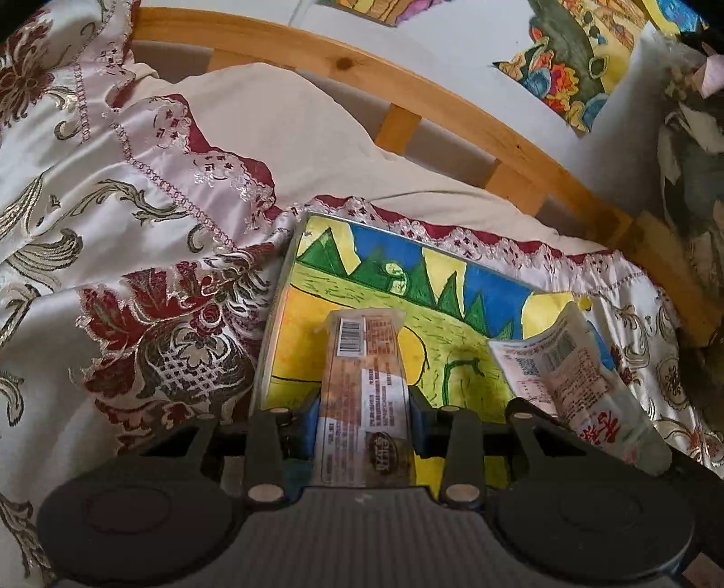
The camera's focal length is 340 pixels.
Nearer to camera: the long snack bar seen at (362,385), or the patterned satin bedspread seen at (135,253)? The long snack bar
Nearer to camera: the spot at (443,90), or the shallow tray seen at (272,326)? The shallow tray seen at (272,326)
Nearer to camera: the spot at (597,168), or the spot at (332,452)? The spot at (332,452)
Nearer to camera: the spot at (351,30), or the spot at (612,281)? The spot at (351,30)
